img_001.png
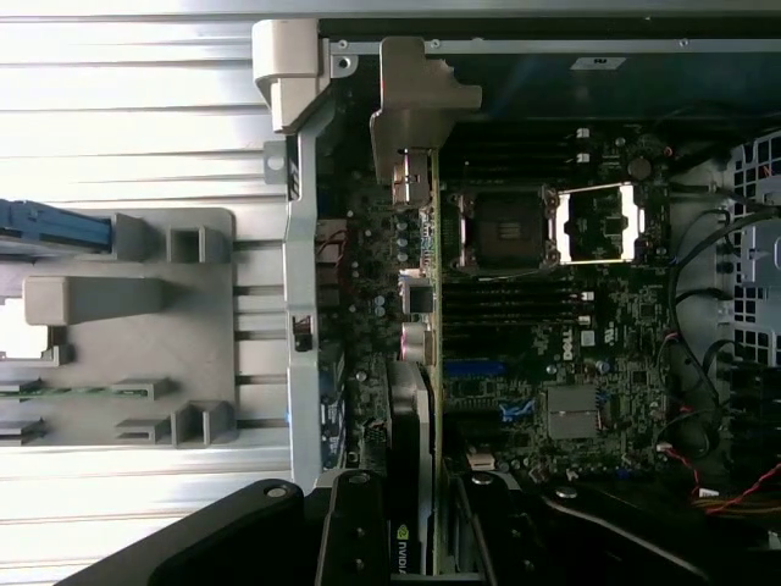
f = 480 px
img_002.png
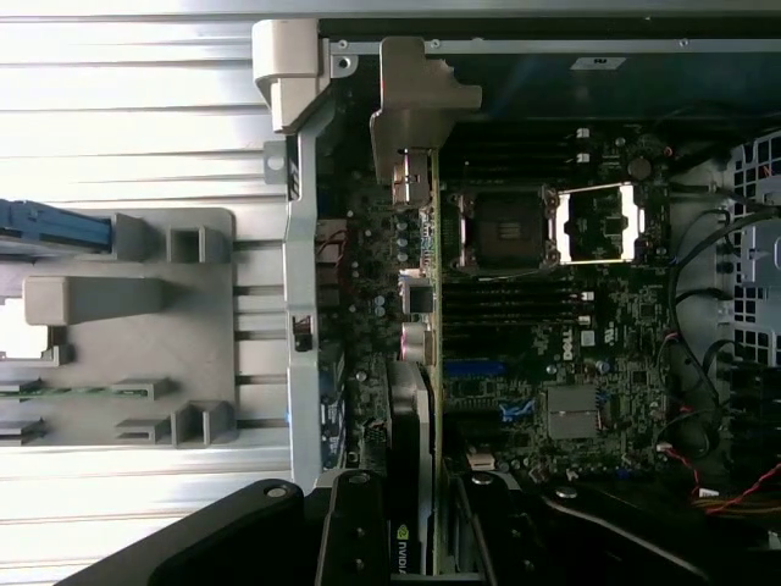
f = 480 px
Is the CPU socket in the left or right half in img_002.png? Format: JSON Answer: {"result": "right"}
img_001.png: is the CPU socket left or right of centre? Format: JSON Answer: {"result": "right"}
